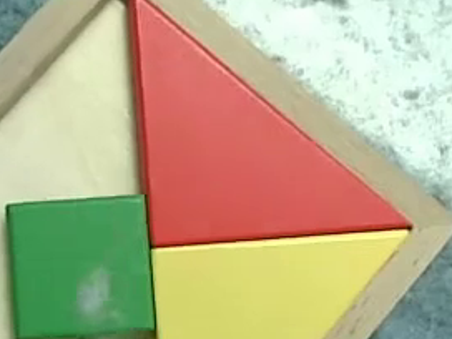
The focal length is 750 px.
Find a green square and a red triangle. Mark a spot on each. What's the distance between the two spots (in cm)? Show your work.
Green square: at (80, 250), depth ≈ 18.6 cm
Red triangle: at (231, 170), depth ≈ 19.1 cm
Difference in the image plane ≈ 4.3 cm
Depth difference = 19.1 - 18.6 = 0.5 cm
Straight-line distance = sqrt(difference in the image plane^2 + depth difference^2) = sqrt(4.3^2 + 0.5^2) = 4.3 cm
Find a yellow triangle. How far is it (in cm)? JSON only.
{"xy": [241, 308], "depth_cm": 18.9}
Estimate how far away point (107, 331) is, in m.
0.18
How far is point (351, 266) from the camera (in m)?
0.19
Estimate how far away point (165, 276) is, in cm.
18.8
